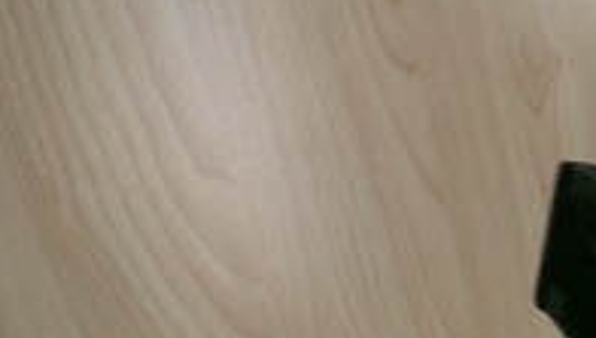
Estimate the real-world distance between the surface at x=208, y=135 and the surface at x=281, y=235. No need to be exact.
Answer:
2 inches
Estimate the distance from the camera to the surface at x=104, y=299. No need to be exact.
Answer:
11 inches
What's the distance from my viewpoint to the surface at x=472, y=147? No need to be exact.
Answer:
13 inches
